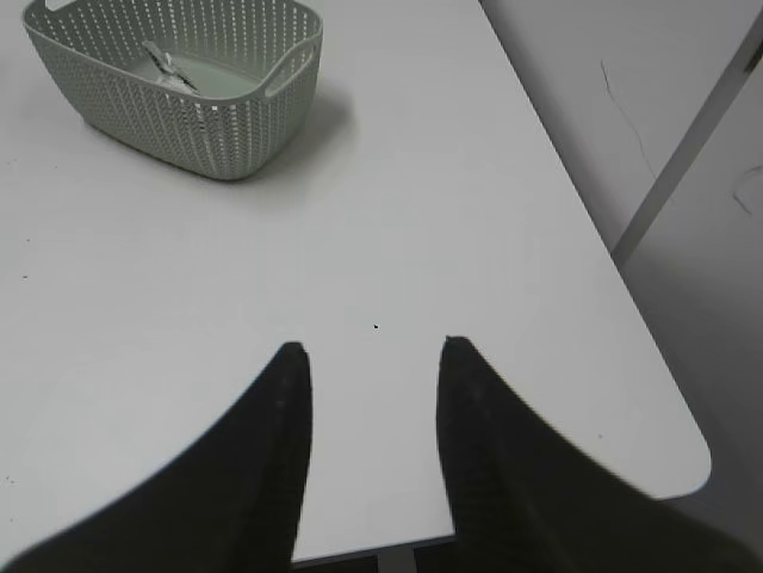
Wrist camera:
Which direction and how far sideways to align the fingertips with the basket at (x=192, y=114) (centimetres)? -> Left by 12.1 cm.
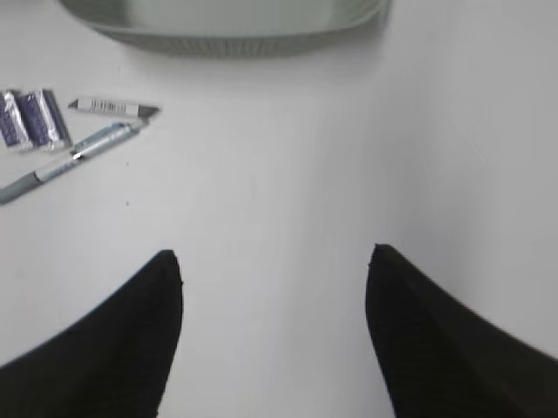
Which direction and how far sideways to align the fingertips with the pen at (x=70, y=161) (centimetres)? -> Left by 15.8 cm.
